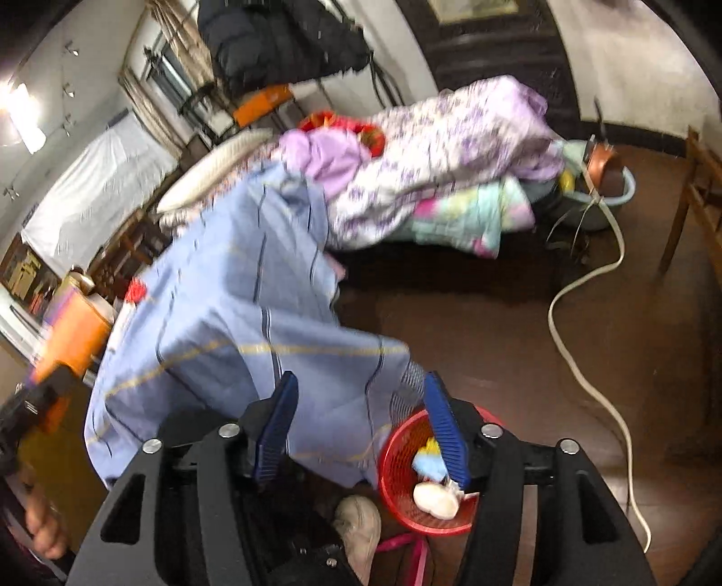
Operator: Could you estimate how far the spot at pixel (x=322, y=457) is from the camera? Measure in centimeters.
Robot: ~31.9 centimeters.
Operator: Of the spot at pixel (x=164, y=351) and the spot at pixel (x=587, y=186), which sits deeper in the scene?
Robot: The spot at pixel (x=587, y=186).
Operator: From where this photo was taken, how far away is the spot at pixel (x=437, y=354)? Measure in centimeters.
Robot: ~65.2 centimeters.
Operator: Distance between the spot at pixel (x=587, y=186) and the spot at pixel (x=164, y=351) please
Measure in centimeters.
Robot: ~93.2 centimeters.
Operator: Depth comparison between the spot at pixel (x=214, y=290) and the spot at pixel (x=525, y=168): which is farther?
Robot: The spot at pixel (x=525, y=168).
